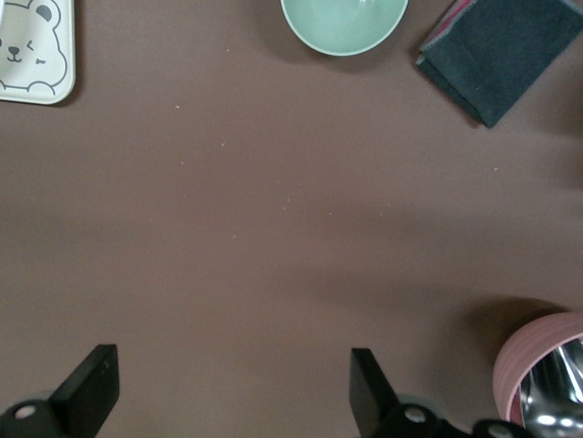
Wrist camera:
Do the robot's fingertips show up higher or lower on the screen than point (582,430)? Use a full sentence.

In the picture, the robot's fingertips appear higher than point (582,430).

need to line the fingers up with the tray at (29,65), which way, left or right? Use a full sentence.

The lateral correction needed for the tray at (29,65) is to the left.

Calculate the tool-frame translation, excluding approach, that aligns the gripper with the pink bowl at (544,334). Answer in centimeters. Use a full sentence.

The in-plane displacement from the gripper axis to the pink bowl at (544,334) amounts to 31.9 centimeters right and 10.2 centimeters down.

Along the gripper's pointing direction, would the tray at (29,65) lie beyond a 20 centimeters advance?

yes

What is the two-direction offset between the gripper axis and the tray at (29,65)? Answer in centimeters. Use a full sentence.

To center the tray at (29,65) on the tool axis, the gripper moves 24.9 centimeters left and 19.1 centimeters up.

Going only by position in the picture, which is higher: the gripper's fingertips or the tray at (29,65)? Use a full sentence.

In the picture, the tray at (29,65) appears higher than the gripper's fingertips.

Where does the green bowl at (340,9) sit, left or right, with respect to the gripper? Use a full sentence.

Relative to the end effector, the green bowl at (340,9) falls on the right.

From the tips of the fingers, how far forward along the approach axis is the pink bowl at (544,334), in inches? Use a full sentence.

The axial distance from the jaws to the pink bowl at (544,334) is 9.8 inches.

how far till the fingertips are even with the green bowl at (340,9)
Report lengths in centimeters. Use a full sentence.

Counting only the direction the gripper points, the green bowl at (340,9) is ahead of the jaw tips by 27.9 centimeters.

